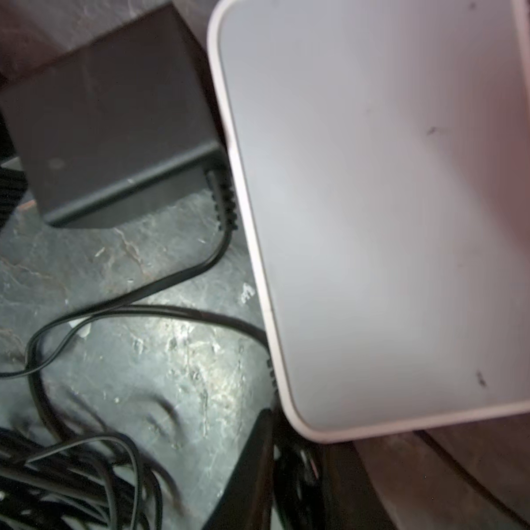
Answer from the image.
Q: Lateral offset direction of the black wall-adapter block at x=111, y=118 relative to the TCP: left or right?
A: From the hand's current position, the black wall-adapter block at x=111, y=118 is to the left.
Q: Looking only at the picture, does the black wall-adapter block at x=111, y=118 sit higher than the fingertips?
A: Yes.
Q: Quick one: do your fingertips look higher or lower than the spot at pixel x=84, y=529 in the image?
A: In the image, the fingertips appear higher than the spot at pixel x=84, y=529.
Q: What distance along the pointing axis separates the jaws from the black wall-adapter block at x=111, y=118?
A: Along where the gripper points, the separation between its tips and the black wall-adapter block at x=111, y=118 is 14 mm.
